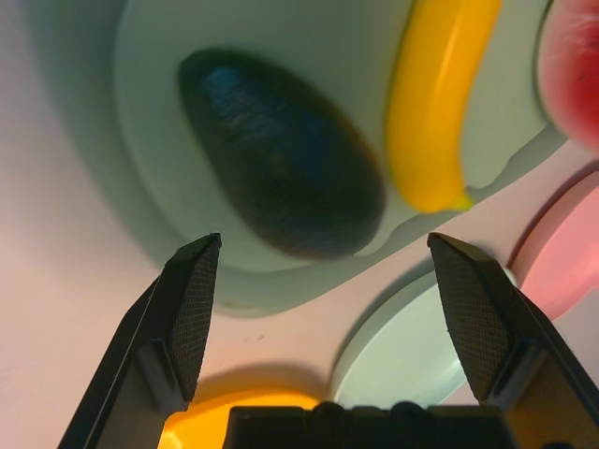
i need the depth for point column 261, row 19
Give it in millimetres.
144 mm
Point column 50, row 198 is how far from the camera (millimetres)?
142 mm
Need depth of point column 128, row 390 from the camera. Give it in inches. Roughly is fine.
3 in
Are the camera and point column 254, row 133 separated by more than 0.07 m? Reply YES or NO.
YES
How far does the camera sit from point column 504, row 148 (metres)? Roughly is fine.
0.24 m
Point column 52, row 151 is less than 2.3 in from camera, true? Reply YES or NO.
NO
